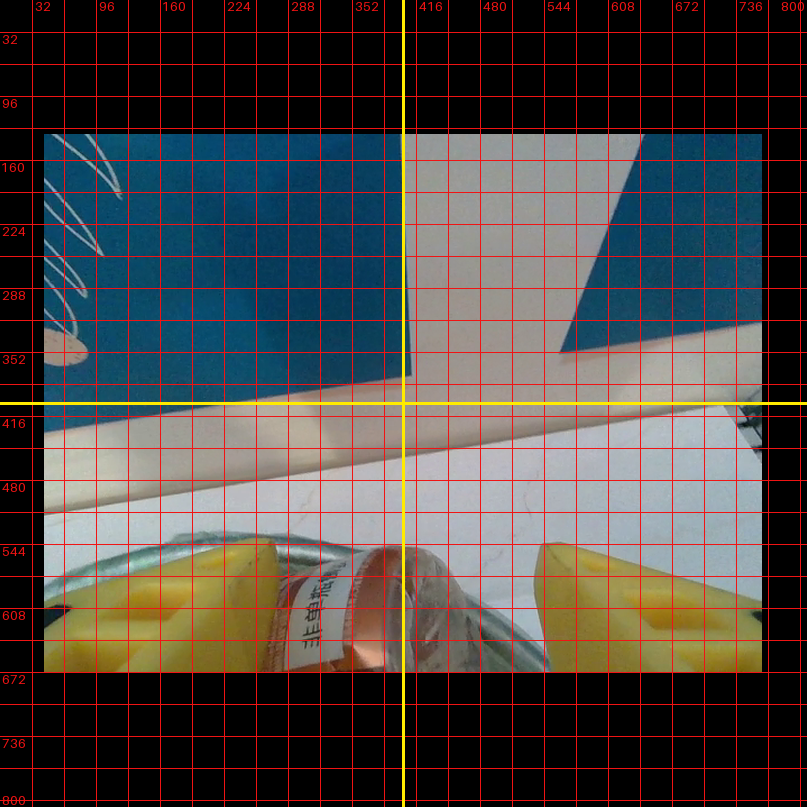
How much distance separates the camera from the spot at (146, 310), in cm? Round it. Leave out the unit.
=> 26
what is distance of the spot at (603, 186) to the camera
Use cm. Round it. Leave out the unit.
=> 24
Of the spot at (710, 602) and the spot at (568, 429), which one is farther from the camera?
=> spot at (568, 429)
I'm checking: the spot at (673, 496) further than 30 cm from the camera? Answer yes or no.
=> yes
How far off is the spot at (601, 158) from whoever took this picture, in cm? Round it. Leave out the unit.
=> 23
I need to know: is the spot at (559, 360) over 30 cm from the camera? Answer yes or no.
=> yes
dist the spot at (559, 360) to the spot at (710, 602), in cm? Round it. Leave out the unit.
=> 33
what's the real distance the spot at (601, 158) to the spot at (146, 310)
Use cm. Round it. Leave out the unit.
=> 27
